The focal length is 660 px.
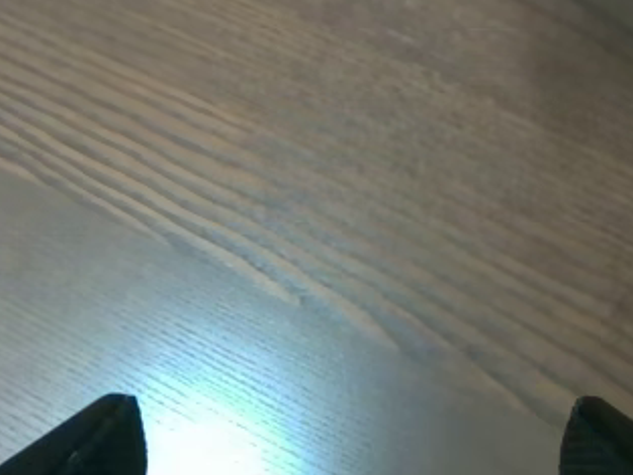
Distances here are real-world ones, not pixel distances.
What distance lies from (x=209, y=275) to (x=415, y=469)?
15.0 cm

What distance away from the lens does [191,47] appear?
36.3cm

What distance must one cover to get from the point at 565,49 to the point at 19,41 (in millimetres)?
304

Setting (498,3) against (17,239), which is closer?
(498,3)

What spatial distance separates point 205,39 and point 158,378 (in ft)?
0.618

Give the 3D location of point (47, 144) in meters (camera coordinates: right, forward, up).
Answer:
(-0.151, 0.372, 0.053)

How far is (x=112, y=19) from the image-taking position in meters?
0.368

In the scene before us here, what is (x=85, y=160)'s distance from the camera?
370 mm

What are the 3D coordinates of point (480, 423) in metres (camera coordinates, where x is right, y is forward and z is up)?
(0.086, 0.347, -0.097)

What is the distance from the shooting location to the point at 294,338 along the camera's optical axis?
35.7cm

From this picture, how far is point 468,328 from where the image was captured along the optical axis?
34.7 centimetres

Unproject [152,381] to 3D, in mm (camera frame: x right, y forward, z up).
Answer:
(-89, 366, -77)

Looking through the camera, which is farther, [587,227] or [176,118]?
[176,118]

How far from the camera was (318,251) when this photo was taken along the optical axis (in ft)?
1.167

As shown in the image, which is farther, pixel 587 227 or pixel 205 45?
pixel 205 45

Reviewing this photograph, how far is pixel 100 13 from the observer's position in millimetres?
369

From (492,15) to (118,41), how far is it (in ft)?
0.682

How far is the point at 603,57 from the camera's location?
338 millimetres

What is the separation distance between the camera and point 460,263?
1.139ft

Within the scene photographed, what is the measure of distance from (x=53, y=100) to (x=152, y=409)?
0.593 feet

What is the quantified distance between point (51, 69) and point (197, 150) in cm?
9.7
